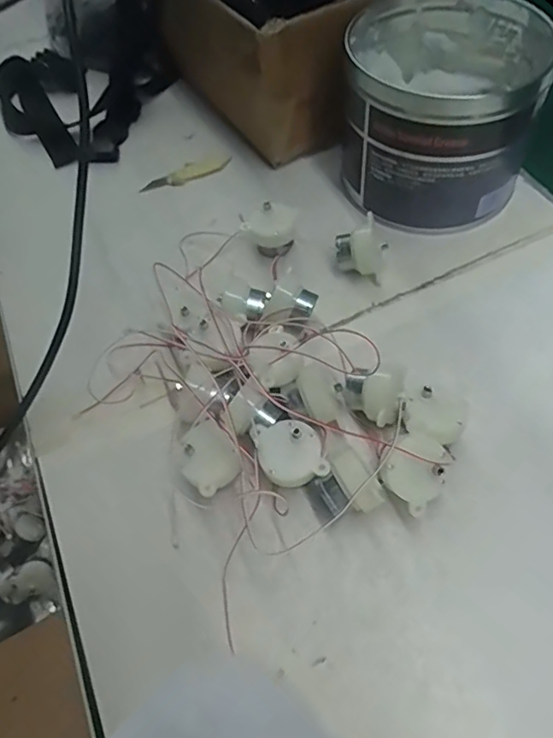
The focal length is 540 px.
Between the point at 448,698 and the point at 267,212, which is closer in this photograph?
the point at 448,698

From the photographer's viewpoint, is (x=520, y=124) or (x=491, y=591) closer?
(x=491, y=591)

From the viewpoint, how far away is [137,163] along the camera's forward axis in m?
0.445

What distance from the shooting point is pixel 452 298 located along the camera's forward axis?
34.9cm

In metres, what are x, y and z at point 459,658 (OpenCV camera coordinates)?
(0.081, 0.129, 0.241)

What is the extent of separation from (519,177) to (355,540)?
0.296 m

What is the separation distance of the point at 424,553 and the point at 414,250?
0.652ft

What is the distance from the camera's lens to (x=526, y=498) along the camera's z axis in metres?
0.280

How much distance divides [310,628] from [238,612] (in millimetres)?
35

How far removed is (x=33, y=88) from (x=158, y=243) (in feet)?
0.790

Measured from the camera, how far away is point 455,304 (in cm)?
34.7

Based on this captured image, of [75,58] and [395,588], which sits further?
[75,58]

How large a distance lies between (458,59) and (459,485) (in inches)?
12.47

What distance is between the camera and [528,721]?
22.7cm

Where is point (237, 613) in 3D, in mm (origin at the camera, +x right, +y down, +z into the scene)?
(-18, 116, 259)

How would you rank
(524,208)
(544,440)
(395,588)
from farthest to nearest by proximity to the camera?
(524,208)
(544,440)
(395,588)

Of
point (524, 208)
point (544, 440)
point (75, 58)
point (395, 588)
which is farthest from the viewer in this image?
point (75, 58)

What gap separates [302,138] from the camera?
414 mm

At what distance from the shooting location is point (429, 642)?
0.245m

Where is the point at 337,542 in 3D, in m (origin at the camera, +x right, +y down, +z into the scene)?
(0.031, 0.087, 0.272)

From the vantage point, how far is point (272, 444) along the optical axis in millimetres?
276

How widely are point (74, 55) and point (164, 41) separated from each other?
9.7 centimetres

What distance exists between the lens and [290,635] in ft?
0.830
